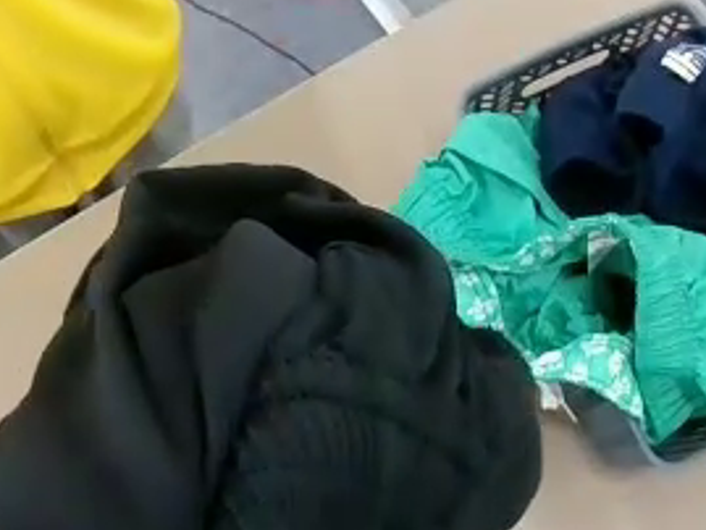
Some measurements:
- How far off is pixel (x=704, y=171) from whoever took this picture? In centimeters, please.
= 63
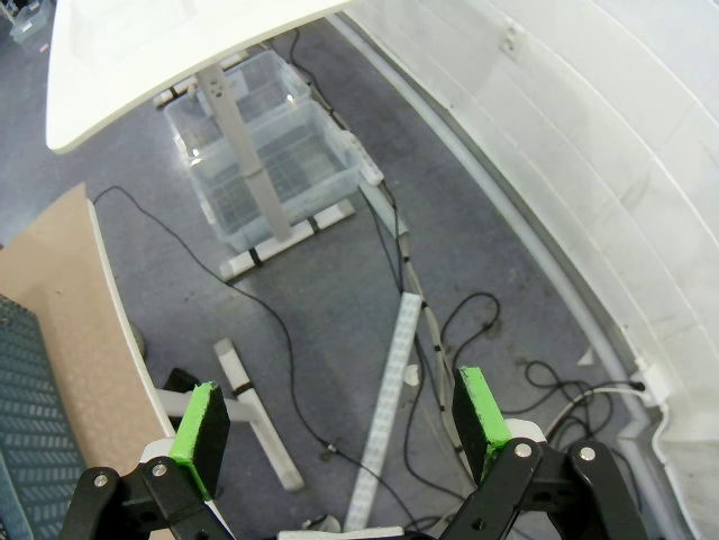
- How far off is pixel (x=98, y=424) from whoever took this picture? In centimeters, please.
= 35
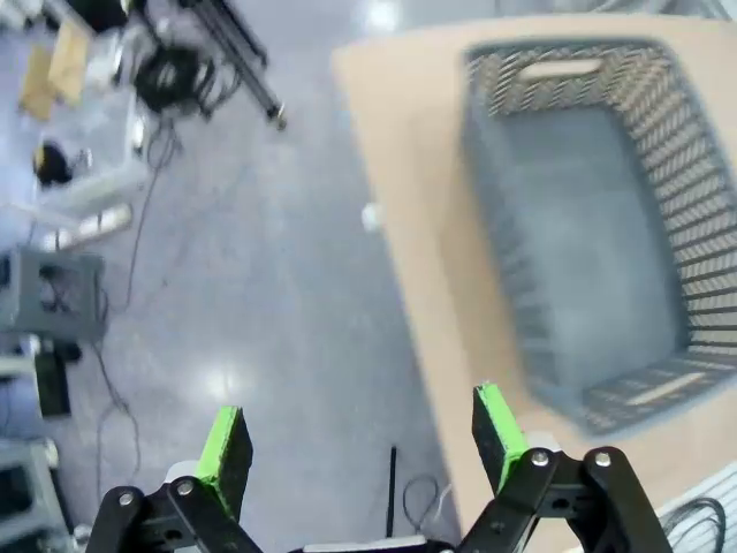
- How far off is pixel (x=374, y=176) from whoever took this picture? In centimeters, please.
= 40
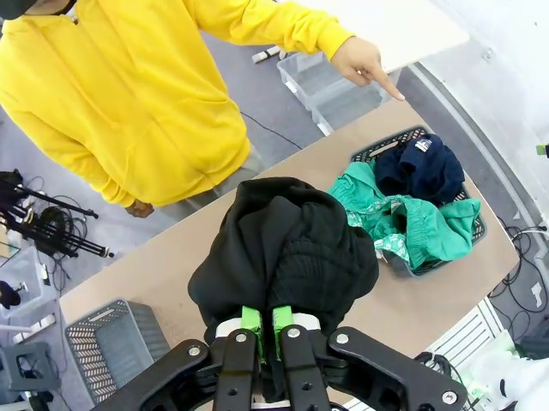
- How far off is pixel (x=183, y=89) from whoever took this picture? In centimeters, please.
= 60
